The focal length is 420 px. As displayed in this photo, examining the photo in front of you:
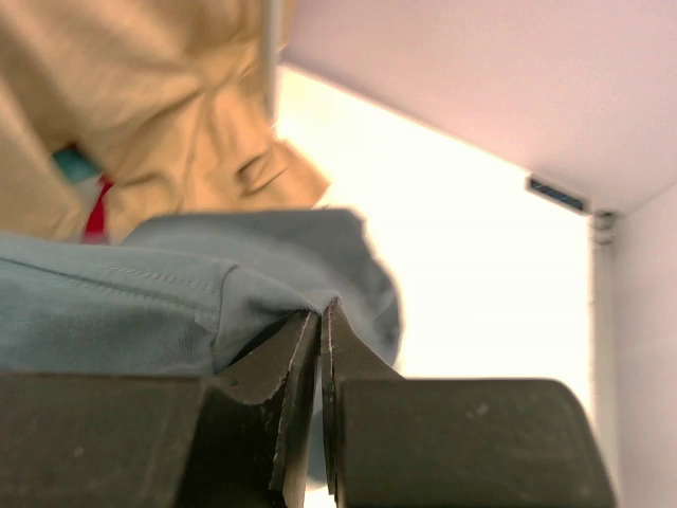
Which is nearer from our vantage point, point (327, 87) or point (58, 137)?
point (58, 137)

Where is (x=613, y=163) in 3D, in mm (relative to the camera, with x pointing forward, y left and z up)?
(613, -410, 145)

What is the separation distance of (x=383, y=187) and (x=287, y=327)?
1.593 feet

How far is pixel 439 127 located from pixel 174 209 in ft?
1.416

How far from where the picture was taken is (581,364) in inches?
20.68

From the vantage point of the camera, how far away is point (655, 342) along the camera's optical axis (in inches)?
20.85

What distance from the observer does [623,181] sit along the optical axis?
24.82 inches

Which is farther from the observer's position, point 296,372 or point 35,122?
point 35,122

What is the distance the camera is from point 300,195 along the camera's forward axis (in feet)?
1.685

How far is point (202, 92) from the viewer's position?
1.533 feet

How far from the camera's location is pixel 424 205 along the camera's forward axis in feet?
1.908

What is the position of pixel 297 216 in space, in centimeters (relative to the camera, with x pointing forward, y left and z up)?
(46.2, 4.6, 4.9)

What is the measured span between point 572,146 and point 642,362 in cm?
31.6

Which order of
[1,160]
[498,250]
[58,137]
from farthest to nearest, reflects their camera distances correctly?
[498,250] → [58,137] → [1,160]

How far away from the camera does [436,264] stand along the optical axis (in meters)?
0.541

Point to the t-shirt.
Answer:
(212, 296)

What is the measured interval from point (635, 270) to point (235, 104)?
60.6 cm

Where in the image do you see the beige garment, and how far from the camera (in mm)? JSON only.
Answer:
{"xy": [138, 95], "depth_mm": 367}

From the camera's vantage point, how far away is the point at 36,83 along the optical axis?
0.897 feet
